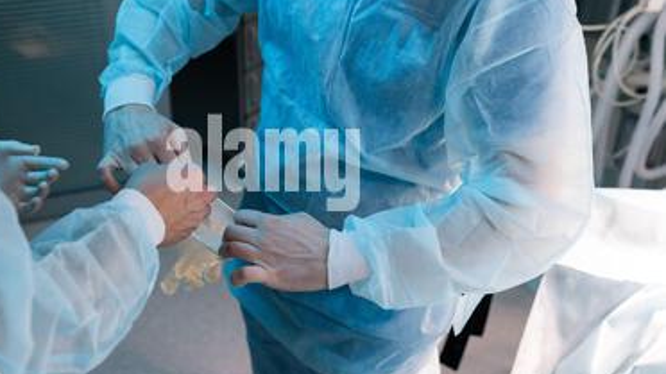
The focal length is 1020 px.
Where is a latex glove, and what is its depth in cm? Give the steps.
Location: (278, 251)
Edges: (224, 237), (326, 263)
Size in the image = sqrt((326 - 224)^2 + (263 - 237)^2) = 105 px
Physical size ≈ 15.1 cm
Depth = focal length * physical size / size in the image = 1020 * 15.1 / 105 = 146.7 cm
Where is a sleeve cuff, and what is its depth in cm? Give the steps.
Location: (144, 213)
Edges: (124, 188), (163, 238)
Size in the image = sqrt((163 - 124)^2 + (238 - 188)^2) = 63 px
Physical size ≈ 8.5 cm
Depth = focal length * physical size / size in the image = 1020 * 8.5 / 63 = 137.6 cm
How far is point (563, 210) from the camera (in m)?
1.380
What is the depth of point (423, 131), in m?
1.479
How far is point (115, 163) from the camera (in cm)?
162.7
